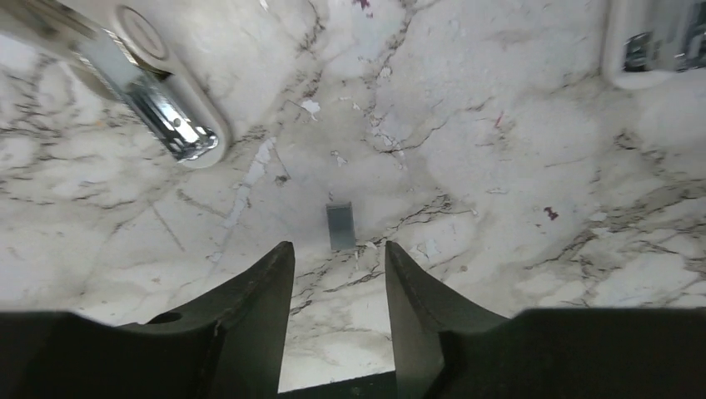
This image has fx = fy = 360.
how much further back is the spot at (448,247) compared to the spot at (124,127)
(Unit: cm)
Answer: Approximately 3.3 centimetres.
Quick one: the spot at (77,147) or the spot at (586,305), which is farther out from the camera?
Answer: The spot at (586,305).
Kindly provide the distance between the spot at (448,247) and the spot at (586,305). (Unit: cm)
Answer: Approximately 9.9 centimetres.
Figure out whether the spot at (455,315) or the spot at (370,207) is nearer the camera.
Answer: The spot at (455,315).
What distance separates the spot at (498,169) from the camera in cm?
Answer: Approximately 17.3 centimetres.
